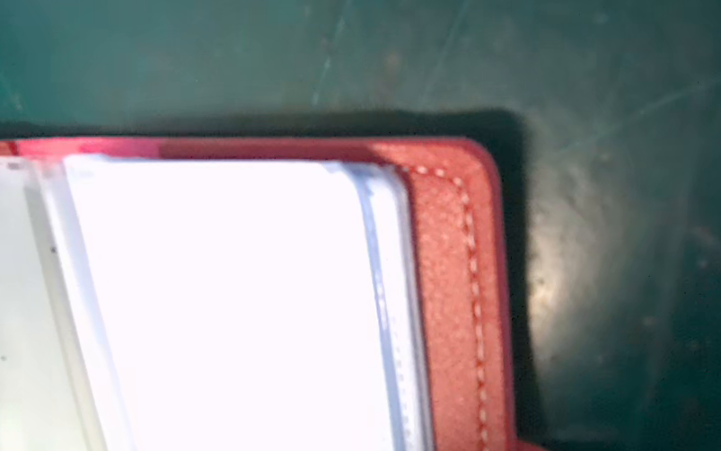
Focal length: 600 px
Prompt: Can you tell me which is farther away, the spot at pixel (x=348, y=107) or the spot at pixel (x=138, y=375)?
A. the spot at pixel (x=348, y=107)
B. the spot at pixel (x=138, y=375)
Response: B. the spot at pixel (x=138, y=375)

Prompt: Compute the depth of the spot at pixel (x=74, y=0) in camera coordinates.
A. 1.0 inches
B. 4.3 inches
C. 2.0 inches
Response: B. 4.3 inches

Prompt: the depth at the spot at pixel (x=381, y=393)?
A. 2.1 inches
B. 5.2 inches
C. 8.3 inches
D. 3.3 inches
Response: D. 3.3 inches

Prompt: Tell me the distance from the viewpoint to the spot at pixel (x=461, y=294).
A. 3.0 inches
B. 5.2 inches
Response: A. 3.0 inches

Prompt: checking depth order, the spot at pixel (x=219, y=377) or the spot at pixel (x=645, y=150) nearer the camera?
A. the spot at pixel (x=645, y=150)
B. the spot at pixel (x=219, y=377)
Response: A. the spot at pixel (x=645, y=150)

